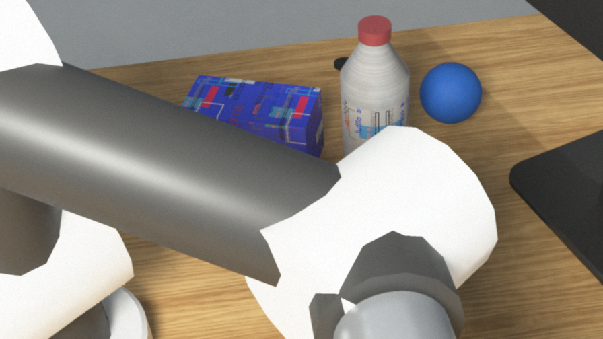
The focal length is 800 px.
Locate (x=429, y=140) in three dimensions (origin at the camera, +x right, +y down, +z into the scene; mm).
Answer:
(77, -17, 483)

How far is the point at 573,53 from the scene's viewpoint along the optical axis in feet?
3.12

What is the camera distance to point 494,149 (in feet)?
2.76

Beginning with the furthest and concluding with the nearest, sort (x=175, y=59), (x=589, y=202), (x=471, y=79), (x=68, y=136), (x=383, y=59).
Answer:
(x=175, y=59)
(x=471, y=79)
(x=589, y=202)
(x=383, y=59)
(x=68, y=136)

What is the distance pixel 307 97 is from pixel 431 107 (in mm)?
139

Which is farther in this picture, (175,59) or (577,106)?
(175,59)

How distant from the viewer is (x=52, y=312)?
0.56 meters

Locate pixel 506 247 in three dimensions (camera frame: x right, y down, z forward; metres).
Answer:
(0.192, 0.073, 0.745)

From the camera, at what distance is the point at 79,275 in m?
0.56

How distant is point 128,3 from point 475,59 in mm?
1929

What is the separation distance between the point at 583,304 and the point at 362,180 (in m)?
0.33

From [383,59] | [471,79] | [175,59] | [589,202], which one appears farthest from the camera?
[175,59]

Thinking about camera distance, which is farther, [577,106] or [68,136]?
[577,106]

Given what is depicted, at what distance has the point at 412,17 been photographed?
2.49m

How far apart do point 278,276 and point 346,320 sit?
6.1cm

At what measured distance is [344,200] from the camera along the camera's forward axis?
45.2 cm

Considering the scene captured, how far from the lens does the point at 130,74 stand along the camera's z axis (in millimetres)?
979

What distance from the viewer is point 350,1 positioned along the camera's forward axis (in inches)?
101.42

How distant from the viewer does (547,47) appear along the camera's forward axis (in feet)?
3.15

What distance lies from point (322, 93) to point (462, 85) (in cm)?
17.4

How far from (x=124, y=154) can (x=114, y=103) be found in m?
0.03

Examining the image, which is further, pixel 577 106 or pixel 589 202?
pixel 577 106

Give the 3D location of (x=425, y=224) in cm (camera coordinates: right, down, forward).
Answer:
(7.0, 3.2, 45.2)
